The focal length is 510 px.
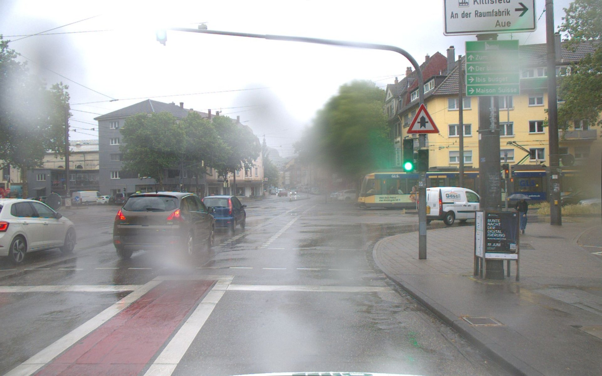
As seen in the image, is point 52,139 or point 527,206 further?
point 52,139

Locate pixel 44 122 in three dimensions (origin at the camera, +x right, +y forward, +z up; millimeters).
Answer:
(-37371, 72496, 8589)

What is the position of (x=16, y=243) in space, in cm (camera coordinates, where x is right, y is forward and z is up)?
(-645, 1127, -125)

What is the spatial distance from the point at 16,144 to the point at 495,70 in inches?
2883

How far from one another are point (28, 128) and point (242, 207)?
56.4m

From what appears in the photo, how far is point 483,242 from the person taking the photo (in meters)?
9.89

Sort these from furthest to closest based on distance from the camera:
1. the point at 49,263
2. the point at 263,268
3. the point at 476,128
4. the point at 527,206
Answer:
the point at 527,206, the point at 49,263, the point at 263,268, the point at 476,128

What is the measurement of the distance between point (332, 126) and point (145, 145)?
95.4ft

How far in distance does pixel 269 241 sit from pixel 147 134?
6046cm

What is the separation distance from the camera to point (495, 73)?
378 inches

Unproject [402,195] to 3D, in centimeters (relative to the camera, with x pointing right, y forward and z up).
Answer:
(807, 4231, -82)

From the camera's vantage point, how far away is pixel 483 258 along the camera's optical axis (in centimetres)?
990

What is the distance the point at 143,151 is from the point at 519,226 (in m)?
63.4

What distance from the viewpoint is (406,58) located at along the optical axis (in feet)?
32.9

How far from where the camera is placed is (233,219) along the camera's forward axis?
2039cm

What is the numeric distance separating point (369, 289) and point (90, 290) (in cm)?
459

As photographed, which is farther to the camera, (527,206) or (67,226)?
(527,206)

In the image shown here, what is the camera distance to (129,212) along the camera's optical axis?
37.7 ft

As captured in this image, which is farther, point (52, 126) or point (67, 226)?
point (52, 126)

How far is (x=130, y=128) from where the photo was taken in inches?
2985

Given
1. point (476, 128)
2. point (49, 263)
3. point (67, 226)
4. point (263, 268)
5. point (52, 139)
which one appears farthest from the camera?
point (52, 139)

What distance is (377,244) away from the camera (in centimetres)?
1615

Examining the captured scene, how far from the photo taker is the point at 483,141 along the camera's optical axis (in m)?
9.82
